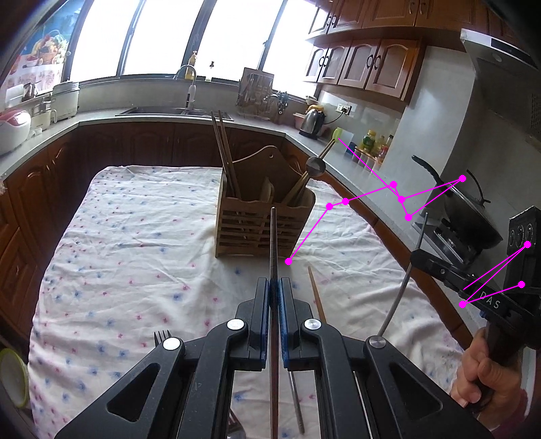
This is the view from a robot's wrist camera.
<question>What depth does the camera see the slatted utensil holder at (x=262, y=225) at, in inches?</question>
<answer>13.0 inches.</answer>
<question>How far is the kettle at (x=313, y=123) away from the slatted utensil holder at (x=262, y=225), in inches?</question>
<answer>51.2 inches.</answer>
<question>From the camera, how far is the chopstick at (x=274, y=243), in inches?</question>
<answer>5.5 inches.</answer>
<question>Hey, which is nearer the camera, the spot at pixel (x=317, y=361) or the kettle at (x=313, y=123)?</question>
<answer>The spot at pixel (x=317, y=361).</answer>
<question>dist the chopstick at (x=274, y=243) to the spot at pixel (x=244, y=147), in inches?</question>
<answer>50.2 inches.</answer>
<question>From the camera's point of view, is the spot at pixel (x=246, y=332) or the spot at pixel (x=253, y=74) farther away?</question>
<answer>The spot at pixel (x=253, y=74).</answer>
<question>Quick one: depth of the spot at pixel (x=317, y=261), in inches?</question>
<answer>16.3 inches.</answer>
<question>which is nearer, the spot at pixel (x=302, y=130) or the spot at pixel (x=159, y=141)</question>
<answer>The spot at pixel (x=159, y=141).</answer>
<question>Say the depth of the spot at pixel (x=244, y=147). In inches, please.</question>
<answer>50.1 inches.</answer>
